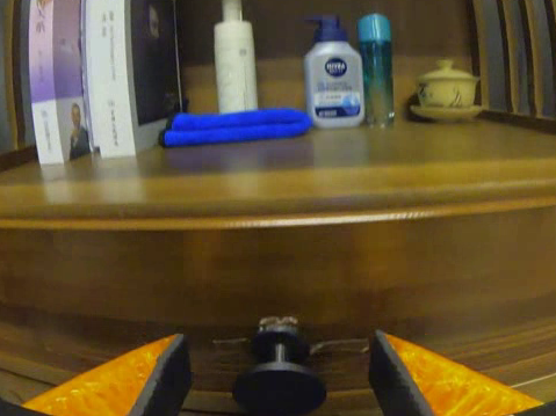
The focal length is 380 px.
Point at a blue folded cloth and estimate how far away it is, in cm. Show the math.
Location: (236, 126)
Opposite edges: (165, 131), (310, 120)
Size in pixels = sqrt((310 - 165)^2 + (131 - 120)^2) = 145 px
True size: about 13.5 cm
Depth = focal length * true size / size in pixels = 380 * 13.5 / 145 = 35.4 cm
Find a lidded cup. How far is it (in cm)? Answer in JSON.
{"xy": [447, 88], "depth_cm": 39.0}
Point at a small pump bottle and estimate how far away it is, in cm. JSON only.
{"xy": [334, 79], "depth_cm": 37.1}
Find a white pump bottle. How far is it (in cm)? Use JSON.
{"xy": [233, 50], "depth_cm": 36.7}
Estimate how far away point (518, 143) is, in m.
0.256
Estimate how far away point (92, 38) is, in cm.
27.5
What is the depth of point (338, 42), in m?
0.365
